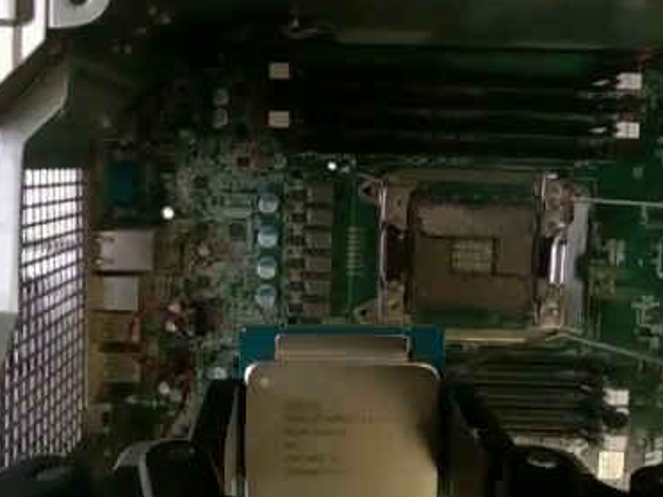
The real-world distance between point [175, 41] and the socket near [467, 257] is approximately 163 mm.
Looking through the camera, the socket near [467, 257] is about 322 mm away.
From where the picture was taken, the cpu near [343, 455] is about 137 mm away.
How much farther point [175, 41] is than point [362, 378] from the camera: 166 mm.
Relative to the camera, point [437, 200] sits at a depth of 318 mm.
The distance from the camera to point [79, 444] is 285 mm.
